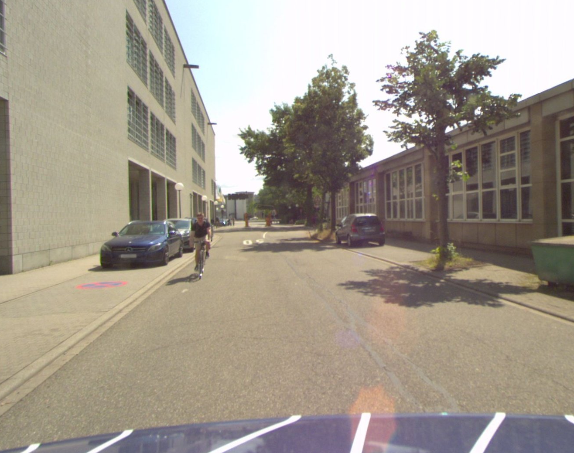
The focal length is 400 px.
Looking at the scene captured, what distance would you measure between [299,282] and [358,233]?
30.3 ft

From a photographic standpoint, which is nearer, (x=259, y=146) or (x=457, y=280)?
(x=457, y=280)

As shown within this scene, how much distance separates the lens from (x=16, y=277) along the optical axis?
1280 cm

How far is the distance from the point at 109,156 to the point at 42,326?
53.6ft

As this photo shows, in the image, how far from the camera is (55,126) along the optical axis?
15277 millimetres

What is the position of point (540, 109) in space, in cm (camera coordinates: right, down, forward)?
(739, -342, 1025)

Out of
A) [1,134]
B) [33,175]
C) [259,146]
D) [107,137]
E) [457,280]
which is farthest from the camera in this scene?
[259,146]

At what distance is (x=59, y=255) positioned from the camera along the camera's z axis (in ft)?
50.6

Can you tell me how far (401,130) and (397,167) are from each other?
9.55 metres

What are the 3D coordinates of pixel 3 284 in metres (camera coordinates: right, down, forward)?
(-6.82, 1.42, 11.65)

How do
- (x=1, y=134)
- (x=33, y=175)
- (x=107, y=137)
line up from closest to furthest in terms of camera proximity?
(x=1, y=134)
(x=33, y=175)
(x=107, y=137)

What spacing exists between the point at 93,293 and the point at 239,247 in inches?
511

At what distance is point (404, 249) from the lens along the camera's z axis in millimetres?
16938

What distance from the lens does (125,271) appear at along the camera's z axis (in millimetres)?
13552

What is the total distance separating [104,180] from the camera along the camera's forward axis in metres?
20.0

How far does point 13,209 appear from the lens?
41.9ft

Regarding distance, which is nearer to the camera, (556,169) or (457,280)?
(457,280)

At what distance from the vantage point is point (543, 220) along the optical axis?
33.9 ft

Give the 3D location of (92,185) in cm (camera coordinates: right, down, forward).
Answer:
(-774, -175, 1849)

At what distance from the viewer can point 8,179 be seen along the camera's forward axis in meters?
12.5

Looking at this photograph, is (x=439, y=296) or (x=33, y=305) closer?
(x=439, y=296)

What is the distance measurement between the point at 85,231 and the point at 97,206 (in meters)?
1.76

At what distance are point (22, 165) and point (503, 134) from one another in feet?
48.6
